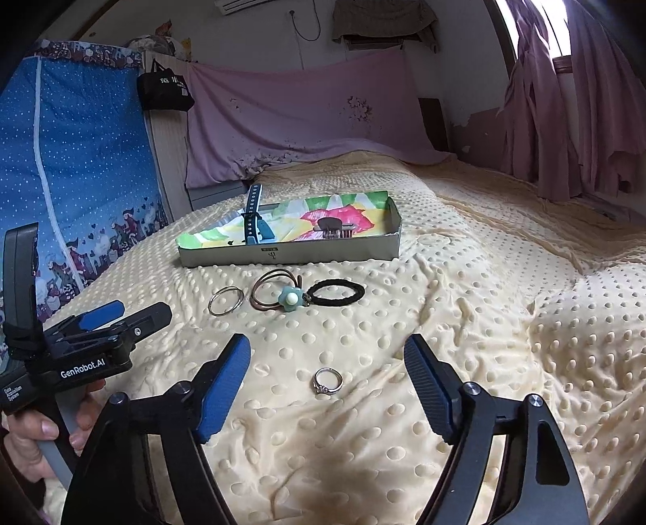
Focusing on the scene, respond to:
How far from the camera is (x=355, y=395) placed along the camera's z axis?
14.8 centimetres

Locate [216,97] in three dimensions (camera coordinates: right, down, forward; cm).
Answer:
(-81.1, -131.2, 138.7)

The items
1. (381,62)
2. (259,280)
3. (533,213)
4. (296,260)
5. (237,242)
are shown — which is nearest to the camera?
(259,280)

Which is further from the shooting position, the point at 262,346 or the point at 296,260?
the point at 296,260

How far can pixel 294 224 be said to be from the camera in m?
0.480

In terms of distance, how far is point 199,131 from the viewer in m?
1.381

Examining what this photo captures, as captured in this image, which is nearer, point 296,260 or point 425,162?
point 296,260

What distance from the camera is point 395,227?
369 mm

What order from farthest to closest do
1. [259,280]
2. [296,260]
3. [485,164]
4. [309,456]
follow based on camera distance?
[485,164] > [296,260] > [259,280] > [309,456]

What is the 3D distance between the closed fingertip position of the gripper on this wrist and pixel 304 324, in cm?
7.4

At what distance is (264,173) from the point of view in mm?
1369

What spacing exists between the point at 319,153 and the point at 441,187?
31.30 inches

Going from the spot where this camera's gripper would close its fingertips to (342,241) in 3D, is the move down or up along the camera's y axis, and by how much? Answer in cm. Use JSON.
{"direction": "up", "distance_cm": 7.2}

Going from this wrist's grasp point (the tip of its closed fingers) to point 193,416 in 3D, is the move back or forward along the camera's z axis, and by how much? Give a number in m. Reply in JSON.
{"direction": "back", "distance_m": 0.072}

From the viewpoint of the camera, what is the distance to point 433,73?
4.260ft

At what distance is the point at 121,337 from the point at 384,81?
6.561 feet

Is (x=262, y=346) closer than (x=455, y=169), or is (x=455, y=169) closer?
(x=262, y=346)

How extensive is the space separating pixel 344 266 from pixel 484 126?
56.37 inches

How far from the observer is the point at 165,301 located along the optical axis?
0.906ft

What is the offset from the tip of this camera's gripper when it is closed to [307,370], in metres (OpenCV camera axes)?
(-0.014, 0.034, 0.039)

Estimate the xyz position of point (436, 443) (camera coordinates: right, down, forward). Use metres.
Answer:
(0.064, 0.098, 0.106)

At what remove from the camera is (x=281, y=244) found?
30.2 cm

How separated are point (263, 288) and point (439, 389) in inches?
8.90

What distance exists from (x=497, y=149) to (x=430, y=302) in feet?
4.275

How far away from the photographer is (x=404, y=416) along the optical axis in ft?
0.414

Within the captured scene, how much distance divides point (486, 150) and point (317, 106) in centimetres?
116.4

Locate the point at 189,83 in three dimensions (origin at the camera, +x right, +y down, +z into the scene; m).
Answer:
(-1.034, -1.444, 1.268)
